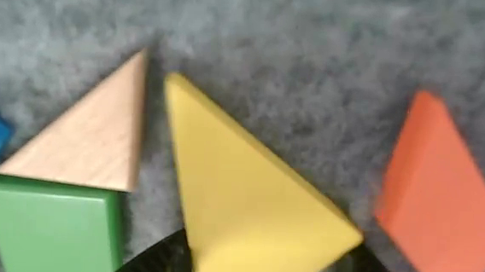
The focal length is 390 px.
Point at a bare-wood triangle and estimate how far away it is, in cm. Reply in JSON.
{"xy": [90, 143], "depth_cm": 9.1}
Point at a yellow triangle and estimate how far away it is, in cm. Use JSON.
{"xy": [244, 208], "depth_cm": 10.0}
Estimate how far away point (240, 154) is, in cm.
9.2
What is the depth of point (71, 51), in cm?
8.8
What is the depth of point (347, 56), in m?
0.083
